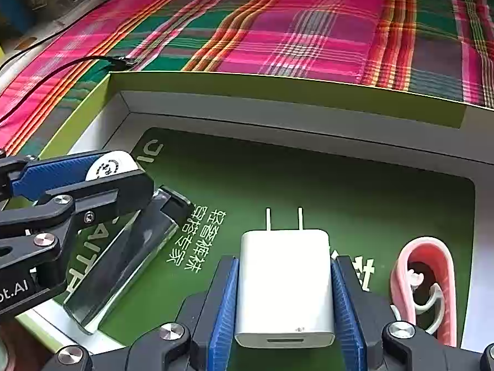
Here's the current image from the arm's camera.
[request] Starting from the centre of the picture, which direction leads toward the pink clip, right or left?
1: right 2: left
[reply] 1
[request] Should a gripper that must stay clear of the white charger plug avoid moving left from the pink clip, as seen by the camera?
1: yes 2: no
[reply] 1
